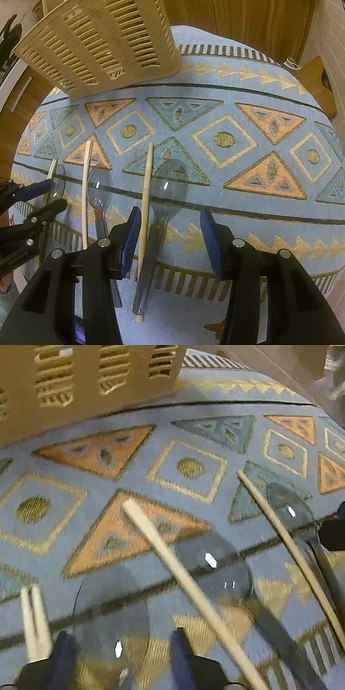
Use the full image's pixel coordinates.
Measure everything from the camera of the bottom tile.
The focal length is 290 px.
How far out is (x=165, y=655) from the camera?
0.12 m

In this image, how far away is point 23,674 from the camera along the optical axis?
74mm

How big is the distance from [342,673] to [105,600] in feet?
0.52

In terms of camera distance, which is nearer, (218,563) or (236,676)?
(236,676)

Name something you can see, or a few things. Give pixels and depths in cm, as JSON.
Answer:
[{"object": "spoon", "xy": [111, 626], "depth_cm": 12.5}]

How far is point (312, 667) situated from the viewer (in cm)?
13.9

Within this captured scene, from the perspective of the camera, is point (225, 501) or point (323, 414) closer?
point (225, 501)

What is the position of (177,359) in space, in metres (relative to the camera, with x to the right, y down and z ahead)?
(0.009, -0.128, 0.208)

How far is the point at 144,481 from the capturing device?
175mm

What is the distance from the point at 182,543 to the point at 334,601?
0.372ft

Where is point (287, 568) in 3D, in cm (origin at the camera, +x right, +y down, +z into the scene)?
(7.4, 3.0, 17.0)

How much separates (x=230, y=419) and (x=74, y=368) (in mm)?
136

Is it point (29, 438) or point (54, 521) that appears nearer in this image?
point (54, 521)

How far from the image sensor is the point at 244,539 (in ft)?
0.56

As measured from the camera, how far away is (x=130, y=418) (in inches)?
8.09

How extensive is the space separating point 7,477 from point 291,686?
208 mm

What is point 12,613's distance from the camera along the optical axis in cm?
11.5

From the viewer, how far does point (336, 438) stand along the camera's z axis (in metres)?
0.29
